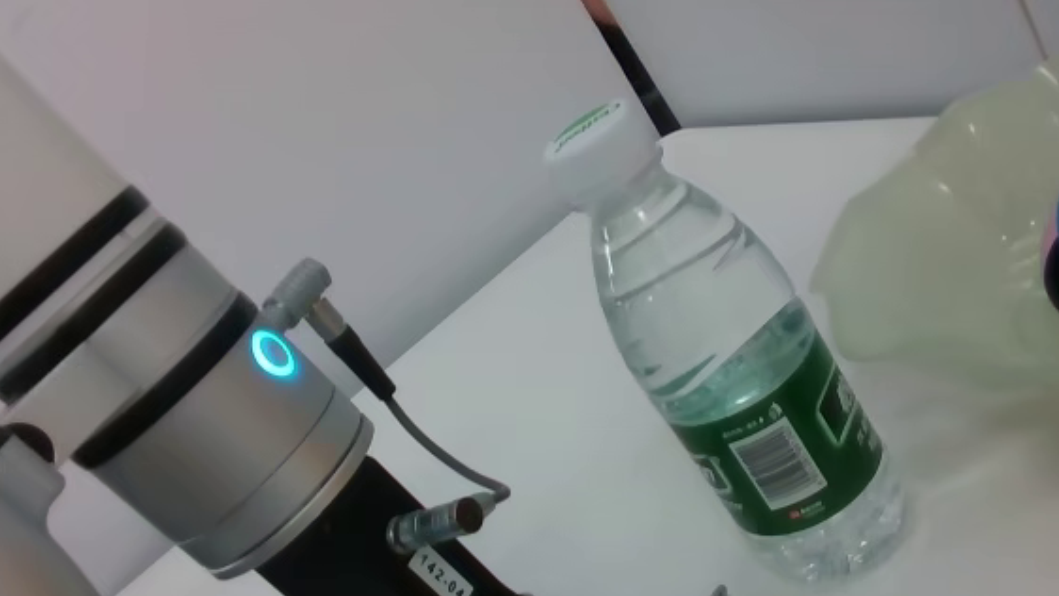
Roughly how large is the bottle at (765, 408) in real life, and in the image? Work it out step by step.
Physical span ≈ 17.9 cm
Edges: (575, 123), (869, 564)
Span in pixels = √((869 - 575)² + (564 - 123)²) = 530 px
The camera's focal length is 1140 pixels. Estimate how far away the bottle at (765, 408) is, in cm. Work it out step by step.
Depth = focal length · physical span / span in pixels = 1140 · 17.9 / 530 = 38.5 cm
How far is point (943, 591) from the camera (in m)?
0.372
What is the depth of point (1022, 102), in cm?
49.1
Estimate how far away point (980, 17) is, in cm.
58.3
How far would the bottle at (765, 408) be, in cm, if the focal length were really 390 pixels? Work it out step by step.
Depth = focal length · physical span / span in pixels = 390 · 17.9 / 530 = 13.2 cm
